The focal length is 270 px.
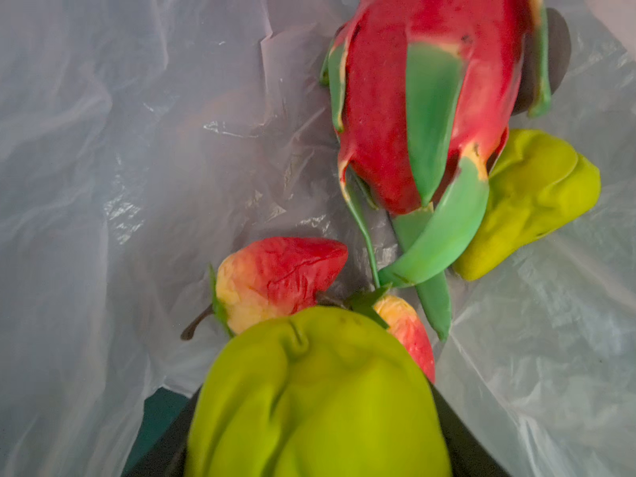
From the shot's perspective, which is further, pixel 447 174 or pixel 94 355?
pixel 94 355

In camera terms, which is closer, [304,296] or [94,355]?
[304,296]

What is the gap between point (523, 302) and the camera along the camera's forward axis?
6.64 inches

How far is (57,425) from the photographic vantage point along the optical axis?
5.67 inches

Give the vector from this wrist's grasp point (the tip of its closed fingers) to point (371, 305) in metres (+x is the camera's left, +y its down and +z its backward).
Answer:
(-0.028, -0.019, -0.035)

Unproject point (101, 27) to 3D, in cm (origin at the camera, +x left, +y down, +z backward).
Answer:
(14.0, -12.8, -16.7)

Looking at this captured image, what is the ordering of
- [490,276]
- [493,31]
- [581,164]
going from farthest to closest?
1. [490,276]
2. [581,164]
3. [493,31]

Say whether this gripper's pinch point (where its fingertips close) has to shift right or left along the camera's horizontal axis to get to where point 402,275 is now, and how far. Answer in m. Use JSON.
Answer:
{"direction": "right", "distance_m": 0.047}

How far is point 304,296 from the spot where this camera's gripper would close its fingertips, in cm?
3.9

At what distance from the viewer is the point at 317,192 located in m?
0.18

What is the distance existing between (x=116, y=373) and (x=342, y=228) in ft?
0.51

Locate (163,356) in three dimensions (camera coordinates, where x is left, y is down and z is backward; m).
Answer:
(0.091, 0.064, -0.156)

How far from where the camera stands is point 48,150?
6.12 inches

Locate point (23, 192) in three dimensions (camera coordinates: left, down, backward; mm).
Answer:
(171, -25, -151)

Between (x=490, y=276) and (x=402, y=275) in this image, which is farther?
(x=490, y=276)

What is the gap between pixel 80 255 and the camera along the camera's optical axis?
0.503 feet

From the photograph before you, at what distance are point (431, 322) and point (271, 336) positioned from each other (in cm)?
12.2

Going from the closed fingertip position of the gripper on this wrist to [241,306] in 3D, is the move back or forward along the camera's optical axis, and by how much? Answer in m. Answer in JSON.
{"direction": "forward", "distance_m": 0.025}

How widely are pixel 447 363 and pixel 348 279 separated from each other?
0.08m

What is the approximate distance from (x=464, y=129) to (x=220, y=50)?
0.531ft

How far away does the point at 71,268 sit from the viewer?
0.15 m

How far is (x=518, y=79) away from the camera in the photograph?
0.390ft

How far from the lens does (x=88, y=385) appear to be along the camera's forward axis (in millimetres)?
148

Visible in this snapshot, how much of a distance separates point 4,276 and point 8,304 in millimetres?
15

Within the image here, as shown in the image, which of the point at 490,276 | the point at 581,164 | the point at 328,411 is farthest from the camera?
the point at 490,276

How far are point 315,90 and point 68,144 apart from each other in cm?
15.7

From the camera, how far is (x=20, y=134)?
154mm
